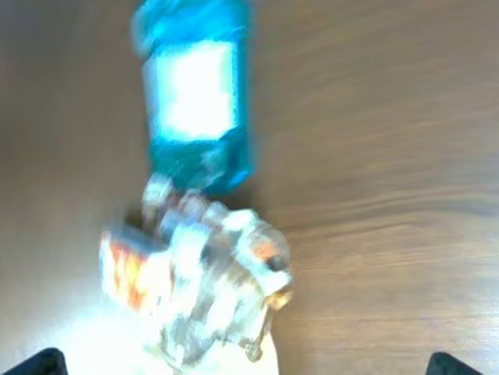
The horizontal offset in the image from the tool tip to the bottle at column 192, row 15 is 3.6 cm left.
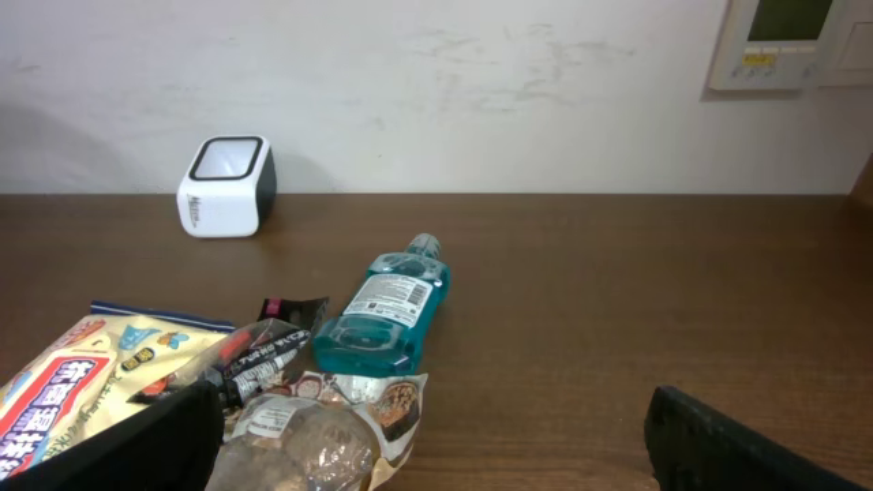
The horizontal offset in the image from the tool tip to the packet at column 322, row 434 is 6.2 cm left.
